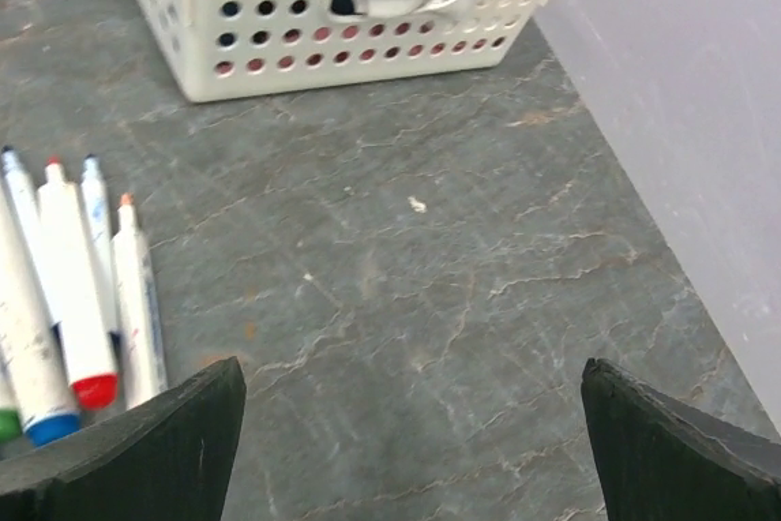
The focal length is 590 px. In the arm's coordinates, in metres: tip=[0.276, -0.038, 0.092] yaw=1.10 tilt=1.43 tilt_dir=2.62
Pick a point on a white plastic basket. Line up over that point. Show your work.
White plastic basket: at (254, 56)
Spot straight below the gripper: (341, 458)
Error right in the image ≈ -0.058 m
Error up in the image ≈ 0.165 m
Image right, in the arm's axes = (cos(yaw), sin(yaw)) = (cos(1.10), sin(1.10)) = (0.454, 0.891)
Image up, in the arm's axes = (-sin(yaw), cos(yaw)) = (-0.891, 0.454)
Move = error right × image right + error up × image up = -0.058 × (0.454, 0.891) + 0.165 × (-0.891, 0.454) = (-0.173, 0.023) m
New position = tip + move = (0.276, -0.038) + (-0.173, 0.023) = (0.103, -0.015) m
Length of the move = √((-0.173)² + 0.023²) = 0.175 m
Lined up before moving (within 0.02 m)? 0.175 ≥ 0.02, so no
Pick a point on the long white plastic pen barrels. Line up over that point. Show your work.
Long white plastic pen barrels: at (70, 281)
Spot straight below the gripper: (341, 458)
Error right in the image ≈ -0.101 m
Error up in the image ≈ 0.045 m
Image right, in the arm's axes = (cos(yaw), sin(yaw)) = (cos(1.10), sin(1.10)) = (0.454, 0.891)
Image up, in the arm's axes = (-sin(yaw), cos(yaw)) = (-0.891, 0.454)
Move = error right × image right + error up × image up = -0.101 × (0.454, 0.891) + 0.045 × (-0.891, 0.454) = (-0.086, -0.070) m
New position = tip + move = (0.276, -0.038) + (-0.086, -0.070) = (0.190, -0.108) m
Length of the move = √((-0.086)² + (-0.070)²) = 0.111 m
Lined up before moving (within 0.02 m)? 0.111 ≥ 0.02, so no
